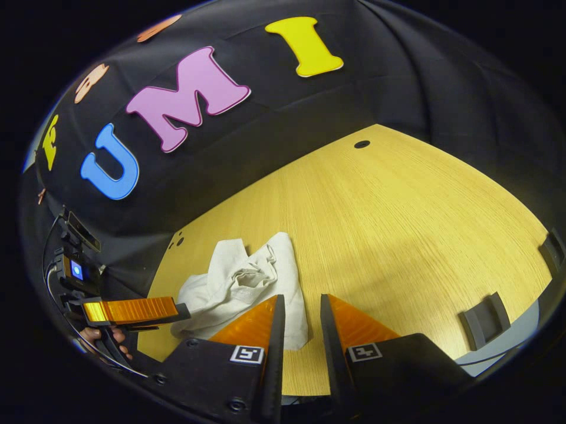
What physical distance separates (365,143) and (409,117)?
26.5 centimetres

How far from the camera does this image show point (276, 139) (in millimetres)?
620

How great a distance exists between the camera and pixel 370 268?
24.2 cm

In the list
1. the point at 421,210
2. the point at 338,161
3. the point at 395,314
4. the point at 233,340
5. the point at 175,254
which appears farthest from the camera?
the point at 175,254

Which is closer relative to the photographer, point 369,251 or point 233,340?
point 233,340

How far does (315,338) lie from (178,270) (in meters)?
0.584

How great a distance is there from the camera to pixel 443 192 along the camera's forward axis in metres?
0.246

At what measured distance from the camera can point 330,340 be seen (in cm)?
7.9

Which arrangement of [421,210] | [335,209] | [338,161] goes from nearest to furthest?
[421,210]
[335,209]
[338,161]

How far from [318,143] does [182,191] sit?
1.897 feet

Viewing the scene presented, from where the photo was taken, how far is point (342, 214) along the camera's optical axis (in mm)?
360

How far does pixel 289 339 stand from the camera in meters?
0.208

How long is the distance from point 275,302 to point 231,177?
0.648 metres

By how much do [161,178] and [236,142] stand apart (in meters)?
0.342

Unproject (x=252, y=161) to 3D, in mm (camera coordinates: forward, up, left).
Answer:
(668, 212, 114)

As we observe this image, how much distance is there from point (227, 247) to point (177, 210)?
0.495m

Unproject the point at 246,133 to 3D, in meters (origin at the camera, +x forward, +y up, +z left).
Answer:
(0.586, 0.302, 0.127)

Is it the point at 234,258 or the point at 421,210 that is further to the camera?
the point at 234,258

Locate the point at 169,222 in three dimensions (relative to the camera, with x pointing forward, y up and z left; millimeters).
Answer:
(799, -52, 552)

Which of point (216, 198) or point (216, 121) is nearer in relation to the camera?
point (216, 121)

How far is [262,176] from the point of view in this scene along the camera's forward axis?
72.5 centimetres

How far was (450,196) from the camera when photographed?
0.230 metres

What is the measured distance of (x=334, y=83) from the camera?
0.474 m
